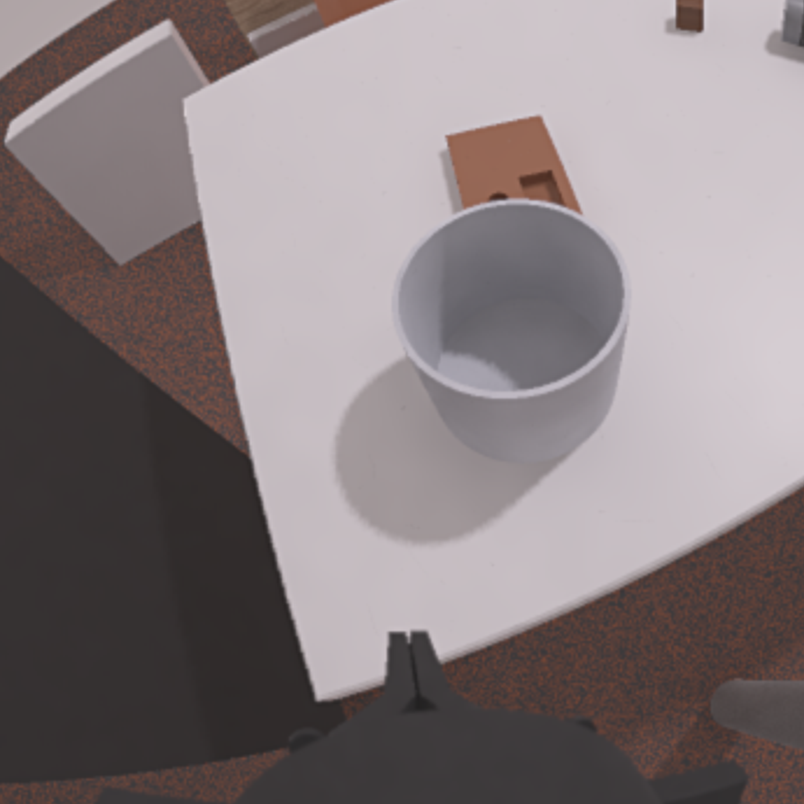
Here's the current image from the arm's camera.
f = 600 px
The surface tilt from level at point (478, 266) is 89 degrees.
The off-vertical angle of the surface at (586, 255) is 1 degree.
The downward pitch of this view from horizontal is 61 degrees.
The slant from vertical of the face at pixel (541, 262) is 1 degree.
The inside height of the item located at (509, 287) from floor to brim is 75 mm.
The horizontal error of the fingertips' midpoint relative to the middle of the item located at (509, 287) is 145 mm.
